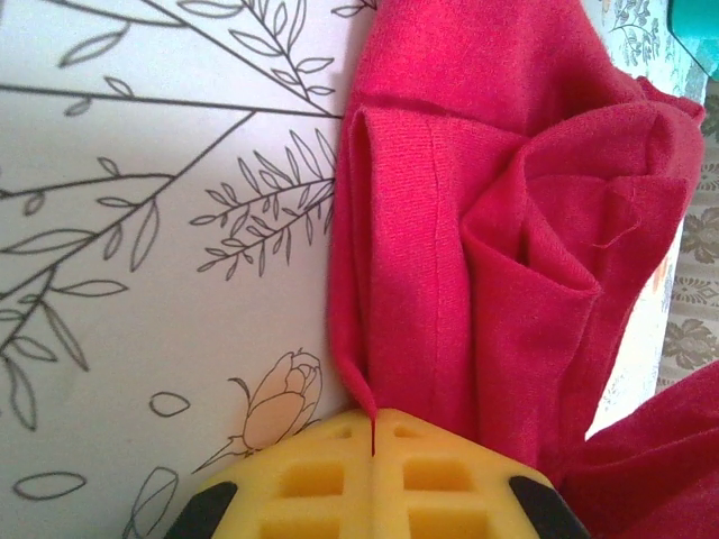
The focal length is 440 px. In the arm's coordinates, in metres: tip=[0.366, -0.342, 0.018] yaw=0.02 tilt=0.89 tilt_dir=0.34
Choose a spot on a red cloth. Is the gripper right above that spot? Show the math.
Red cloth: pixel (518, 179)
Where the gripper would land: (358, 424)
Error right in the image ≈ 0.030 m
Error up in the image ≈ 0.052 m
Image right, in the arm's axes = (cos(yaw), sin(yaw)) = (cos(0.02), sin(0.02)) = (1.000, 0.020)
Image up, in the arm's axes = (-sin(yaw), cos(yaw)) = (-0.020, 1.000)
Move = error right * image right + error up * image up = 0.030 * (1.000, 0.020) + 0.052 * (-0.020, 1.000) = (0.029, 0.053) m
New position = tip + move = (0.366, -0.342) + (0.029, 0.053) = (0.395, -0.289) m
Distance to move = sqrt(0.029^2 + 0.053^2) = 0.060 m
Lined up (within 0.02 m)? 0.060 >= 0.02, so no
